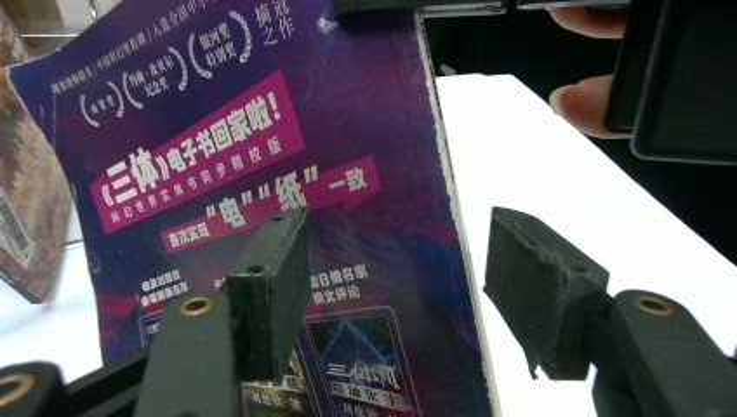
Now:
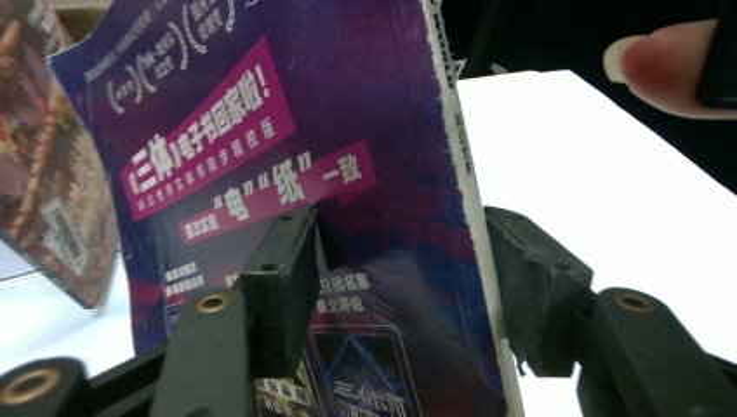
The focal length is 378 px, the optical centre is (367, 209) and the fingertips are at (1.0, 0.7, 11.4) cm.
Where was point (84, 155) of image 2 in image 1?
[27, 143]
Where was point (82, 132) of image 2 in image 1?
[25, 119]
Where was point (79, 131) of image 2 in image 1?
[21, 117]
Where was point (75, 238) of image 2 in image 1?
[21, 230]
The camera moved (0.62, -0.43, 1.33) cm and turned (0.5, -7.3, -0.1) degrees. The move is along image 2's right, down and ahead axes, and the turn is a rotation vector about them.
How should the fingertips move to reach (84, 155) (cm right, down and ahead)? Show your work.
Match in image 1: (27, 143)
Lens distortion: small
Corrected for the turn = (27, 143) rotated by (-0.5, 7.3, 0.1) degrees = (106, 152)
Parallax in x = 106 - 84 = 22 px
Pixels from centre = 106 - 367 = -261 px
Depth = (focal length × move right - pixels from centre × move ahead) / parallax = (378 × 0.62 - (-261) × 1.33) / 22 = (234.36 - (-347.13)) / 22 = 581.49 / 22 = 26.4 cm
Right of the camera ≈ -20.0 cm
Down from the camera ≈ -3.8 cm
Offset = (right, down, depth) - fingertips = (-20.0, -3.8, 26.4) - (1.0, 0.7, 11.4) = (-21.0, -4.5, 15.0) cm
Would closing now pinch that exact spot? no
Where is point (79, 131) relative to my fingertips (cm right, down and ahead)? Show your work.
Match in image 1: (21, 117)
Lens distortion: small
Corrected for the turn = (21, 117) rotated by (-0.5, 7.3, 0.1) degrees = (101, 129)
Parallax in x = 101 - 79 = 22 px
Pixels from centre = 101 - 367 = -266 px
Depth = (focal length × move right - pixels from centre × move ahead) / parallax = (378 × 0.62 - (-266) × 1.33) / 22 = (234.36 - (-353.78)) / 22 = 588.14 / 22 = 26.7 cm
Right of the camera ≈ -20.6 cm
Down from the camera ≈ -5.6 cm
Offset = (right, down, depth) - fingertips = (-20.6, -5.6, 26.7) - (1.0, 0.7, 11.4) = (-21.6, -6.3, 15.3) cm
Would closing now pinch that exact spot? no
